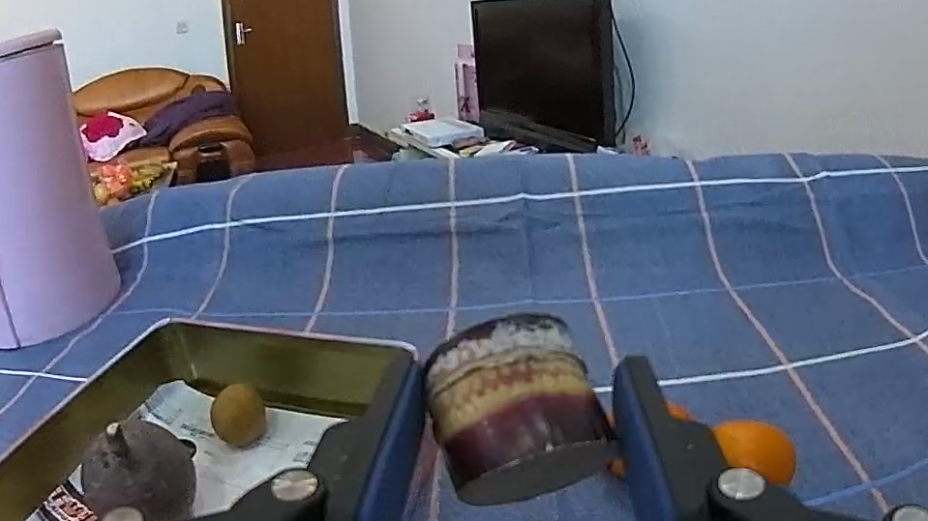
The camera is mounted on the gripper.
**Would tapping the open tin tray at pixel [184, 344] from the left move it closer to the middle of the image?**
yes

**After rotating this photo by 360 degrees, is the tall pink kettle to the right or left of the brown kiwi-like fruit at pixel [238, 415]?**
left

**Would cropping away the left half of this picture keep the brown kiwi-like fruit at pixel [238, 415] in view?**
no

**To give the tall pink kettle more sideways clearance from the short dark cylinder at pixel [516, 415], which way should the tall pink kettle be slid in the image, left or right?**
left

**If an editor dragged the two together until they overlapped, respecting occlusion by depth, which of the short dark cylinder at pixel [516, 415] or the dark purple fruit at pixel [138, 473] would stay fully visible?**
the short dark cylinder

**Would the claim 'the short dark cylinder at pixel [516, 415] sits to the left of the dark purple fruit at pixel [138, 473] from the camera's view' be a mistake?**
yes

